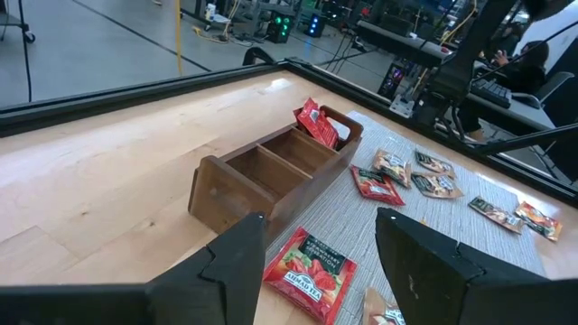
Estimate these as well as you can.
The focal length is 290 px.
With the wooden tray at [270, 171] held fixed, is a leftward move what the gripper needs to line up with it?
Yes.
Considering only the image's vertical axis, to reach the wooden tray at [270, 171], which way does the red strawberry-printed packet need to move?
Up.
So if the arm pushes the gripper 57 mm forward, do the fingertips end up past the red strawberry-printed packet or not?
No.
